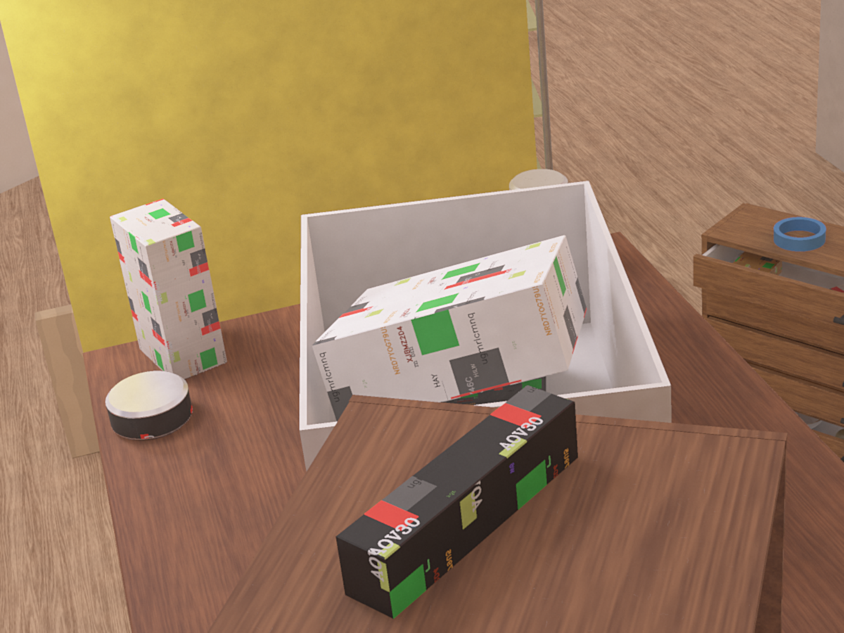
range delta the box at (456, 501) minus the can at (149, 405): -2.1 ft.
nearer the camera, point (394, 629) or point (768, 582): Point (394, 629).
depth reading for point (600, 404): 3.9 ft.
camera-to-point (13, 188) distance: 14.6 ft.
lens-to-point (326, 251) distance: 5.1 ft.
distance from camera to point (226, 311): 6.8 ft.
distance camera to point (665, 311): 5.3 ft.
